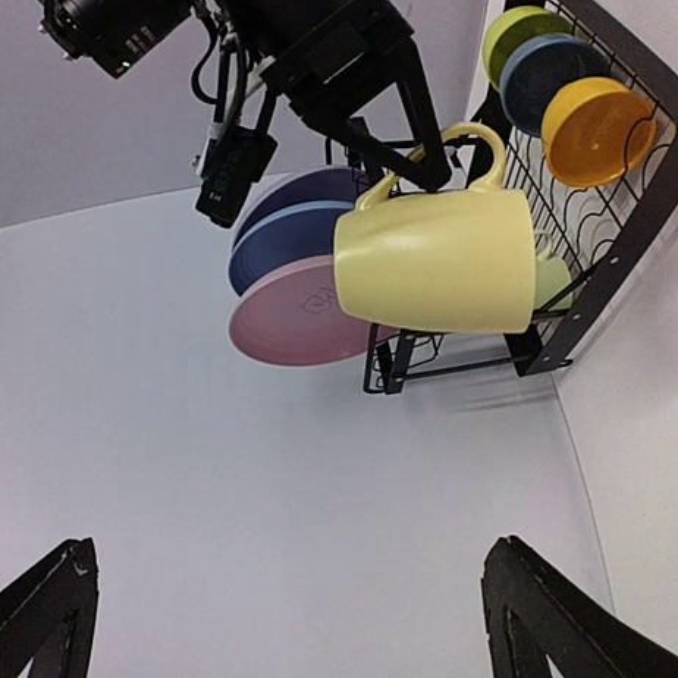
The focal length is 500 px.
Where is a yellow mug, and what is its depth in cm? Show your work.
Position in the image: (438, 260)
Edges: (335, 283), (534, 235)
Size in the image = sqrt((534 - 335)^2 + (283 - 235)^2) = 205 px
Real size ≈ 10.5 cm
Depth = focal length * real size / size in the image = 500 * 10.5 / 205 = 25.6 cm
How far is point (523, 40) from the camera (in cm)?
40.8
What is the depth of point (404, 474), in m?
0.615
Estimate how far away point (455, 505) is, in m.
0.586
